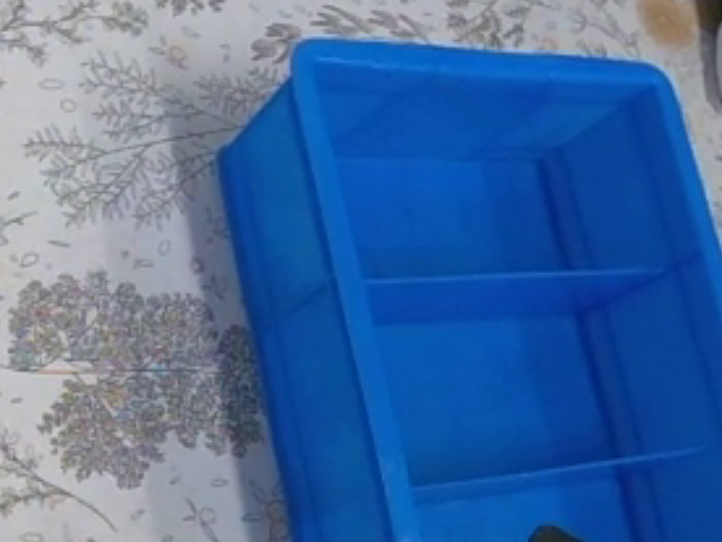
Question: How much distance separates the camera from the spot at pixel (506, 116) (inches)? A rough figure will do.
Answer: 21

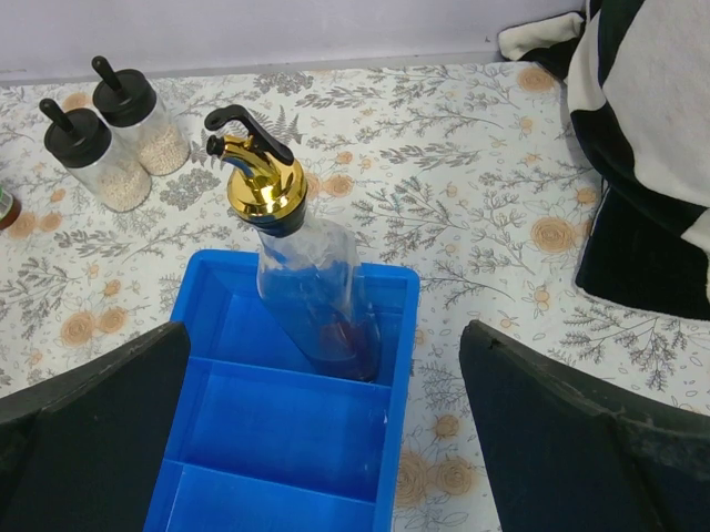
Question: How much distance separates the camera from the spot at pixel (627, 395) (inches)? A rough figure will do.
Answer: 4

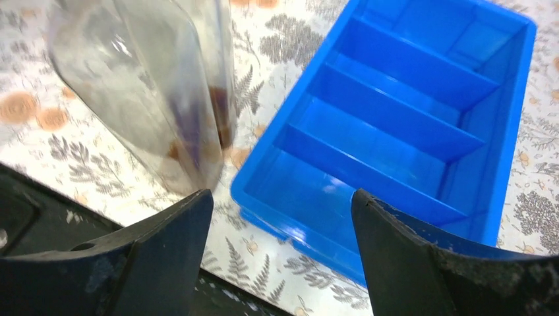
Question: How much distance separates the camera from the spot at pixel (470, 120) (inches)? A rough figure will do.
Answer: 13

